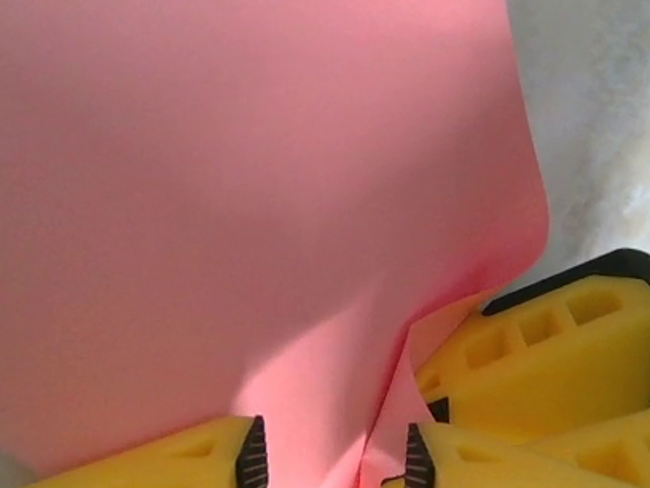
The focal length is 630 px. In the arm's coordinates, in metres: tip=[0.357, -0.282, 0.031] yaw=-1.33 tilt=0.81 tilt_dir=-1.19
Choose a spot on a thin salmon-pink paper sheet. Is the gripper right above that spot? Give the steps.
Thin salmon-pink paper sheet: at (177, 107)
Spot straight below the gripper: (276, 408)
Gap right in the picture ≈ -0.014 m
Gap up in the picture ≈ 0.051 m
Picture right, in the arm's axes = (cos(yaw), sin(yaw)) = (cos(-1.33), sin(-1.33)) = (0.238, -0.971)
Picture up, in the arm's axes = (-sin(yaw), cos(yaw)) = (0.971, 0.238)
Move = gap right × picture right + gap up × picture up = -0.014 × (0.238, -0.971) + 0.051 × (0.971, 0.238) = (0.046, 0.026) m
Goal = tip + move = (0.357, -0.282) + (0.046, 0.026) = (0.403, -0.256) m
Length of the move = √(0.046² + 0.026²) = 0.053 m
Lined up (within 0.02 m)? 0.053 ≥ 0.02, so no
